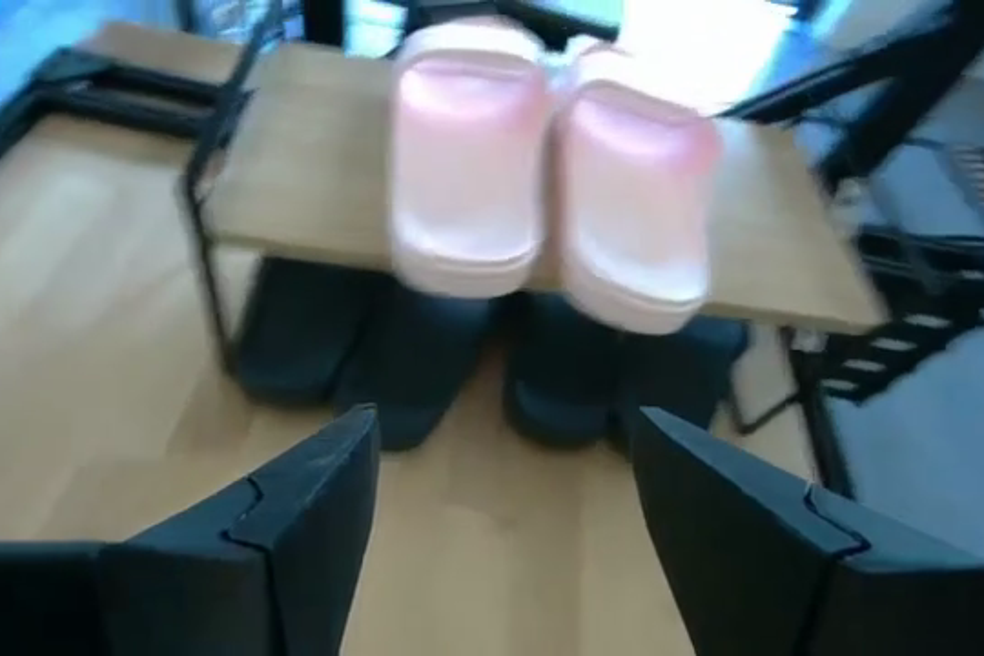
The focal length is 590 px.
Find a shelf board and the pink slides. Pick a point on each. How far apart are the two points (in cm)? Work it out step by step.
Shelf board: pixel (307, 203), depth ≈ 33.7 cm
Pink slides: pixel (467, 166), depth ≈ 33.4 cm
Offset across the image ≈ 9.4 cm
Depth offset = 33.7 - 33.4 = 0.3 cm
Straight-line distance = sqrt(offset across the image^2 + depth offset^2) = sqrt(9.4^2 + 0.3^2) = 9.4 cm
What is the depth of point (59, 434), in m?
0.381
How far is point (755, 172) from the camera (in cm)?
42.1
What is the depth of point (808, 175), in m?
0.431
